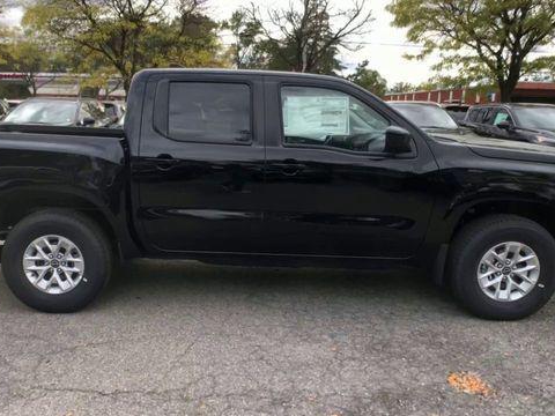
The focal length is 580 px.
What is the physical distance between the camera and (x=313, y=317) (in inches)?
175

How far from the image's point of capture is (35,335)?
4039 mm

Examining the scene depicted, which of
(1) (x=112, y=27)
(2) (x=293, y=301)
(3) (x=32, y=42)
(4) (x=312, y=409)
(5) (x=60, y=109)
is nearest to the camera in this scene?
(4) (x=312, y=409)

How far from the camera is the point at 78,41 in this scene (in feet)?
62.6

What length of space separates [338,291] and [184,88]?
2120 mm

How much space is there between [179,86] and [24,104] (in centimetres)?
851

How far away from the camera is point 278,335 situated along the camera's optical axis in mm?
4094

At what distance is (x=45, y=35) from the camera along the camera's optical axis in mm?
20047

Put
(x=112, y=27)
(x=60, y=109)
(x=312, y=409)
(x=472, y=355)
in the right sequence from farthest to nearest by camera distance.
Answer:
(x=112, y=27), (x=60, y=109), (x=472, y=355), (x=312, y=409)

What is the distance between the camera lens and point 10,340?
13.0 feet

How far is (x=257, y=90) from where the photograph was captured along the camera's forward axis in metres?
4.37

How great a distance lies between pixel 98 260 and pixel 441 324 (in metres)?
2.60

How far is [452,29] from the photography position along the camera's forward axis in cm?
2043

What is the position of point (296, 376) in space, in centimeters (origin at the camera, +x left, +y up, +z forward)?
(-11, -101, 351)

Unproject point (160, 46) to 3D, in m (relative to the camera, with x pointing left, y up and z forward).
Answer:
(4.16, 5.72, 20.68)

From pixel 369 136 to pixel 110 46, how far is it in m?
17.6

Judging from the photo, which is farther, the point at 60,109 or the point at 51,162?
the point at 60,109

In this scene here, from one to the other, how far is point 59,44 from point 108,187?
706 inches

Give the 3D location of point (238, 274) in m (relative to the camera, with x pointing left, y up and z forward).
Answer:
(0.36, -0.62, 5.41)

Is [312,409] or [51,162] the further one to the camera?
[51,162]

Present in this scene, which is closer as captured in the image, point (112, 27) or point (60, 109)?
point (60, 109)

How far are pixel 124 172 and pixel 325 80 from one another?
5.41ft

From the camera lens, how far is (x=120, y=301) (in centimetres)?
471
